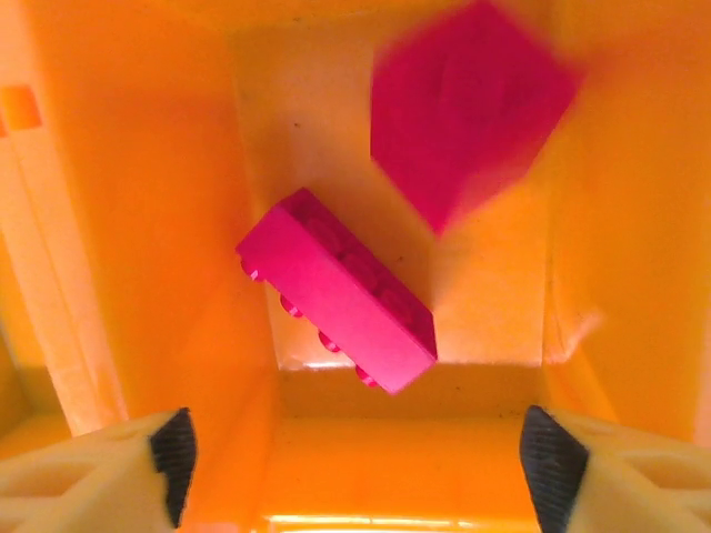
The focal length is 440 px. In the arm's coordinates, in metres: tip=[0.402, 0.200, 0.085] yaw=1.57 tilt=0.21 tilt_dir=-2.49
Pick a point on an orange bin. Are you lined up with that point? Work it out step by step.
Orange bin: pixel (161, 119)
Where the gripper would land: (372, 351)
Gap right in the image ≈ -0.051 m
Gap up in the image ≈ 0.065 m
Image right, in the arm's axes = (cos(yaw), sin(yaw)) = (cos(1.57), sin(1.57)) = (0.001, 1.000)
Image up, in the arm's axes = (-sin(yaw), cos(yaw)) = (-1.000, 0.001)
Move = gap right · image right + gap up · image up = -0.051 · (0.001, 1.000) + 0.065 · (-1.000, 0.001) = (-0.065, -0.051) m
New position = tip + move = (0.402, 0.200) + (-0.065, -0.051) = (0.337, 0.149) m
Distance to move = √((-0.065)² + (-0.051)²) = 0.083 m
Lined up (within 0.02 m)? 0.083 ≥ 0.02, so no
